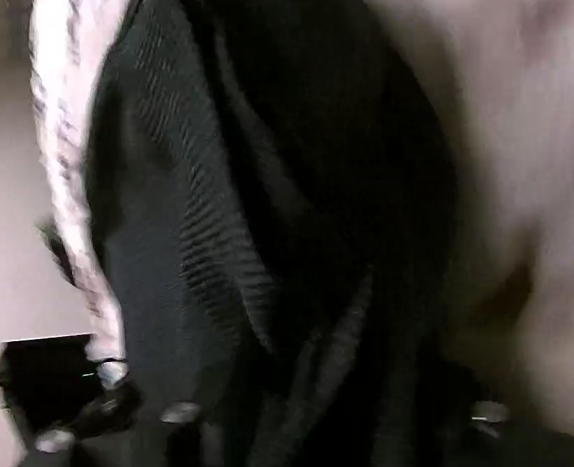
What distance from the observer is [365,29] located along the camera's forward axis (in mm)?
97

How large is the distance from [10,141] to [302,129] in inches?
91.58

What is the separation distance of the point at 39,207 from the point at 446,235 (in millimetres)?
2224

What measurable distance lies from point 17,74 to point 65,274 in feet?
3.642

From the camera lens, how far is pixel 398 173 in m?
0.096

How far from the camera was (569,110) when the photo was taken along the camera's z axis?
0.068 meters

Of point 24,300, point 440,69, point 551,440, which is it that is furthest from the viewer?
point 24,300

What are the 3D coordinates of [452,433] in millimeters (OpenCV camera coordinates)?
(32, 41, 76)

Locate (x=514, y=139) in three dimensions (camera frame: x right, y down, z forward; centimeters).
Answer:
(4.7, -2.0, 8.0)

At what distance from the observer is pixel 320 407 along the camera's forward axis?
0.087 meters

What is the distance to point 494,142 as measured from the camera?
8.5cm

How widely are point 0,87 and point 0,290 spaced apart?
3.421 ft

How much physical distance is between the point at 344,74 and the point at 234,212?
0.040 m

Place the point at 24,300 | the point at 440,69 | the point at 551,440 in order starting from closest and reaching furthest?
the point at 551,440, the point at 440,69, the point at 24,300

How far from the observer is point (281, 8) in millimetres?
95

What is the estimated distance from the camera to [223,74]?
90 millimetres

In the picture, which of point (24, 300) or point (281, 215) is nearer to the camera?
point (281, 215)

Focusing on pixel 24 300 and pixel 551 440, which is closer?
pixel 551 440

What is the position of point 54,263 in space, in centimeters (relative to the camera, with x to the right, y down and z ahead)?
(-114.5, 15.6, 190.4)

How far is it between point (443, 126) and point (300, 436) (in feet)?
0.255

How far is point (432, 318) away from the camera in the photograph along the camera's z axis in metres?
0.100

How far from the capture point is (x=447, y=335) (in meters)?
0.112

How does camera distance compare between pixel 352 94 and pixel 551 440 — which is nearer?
pixel 551 440
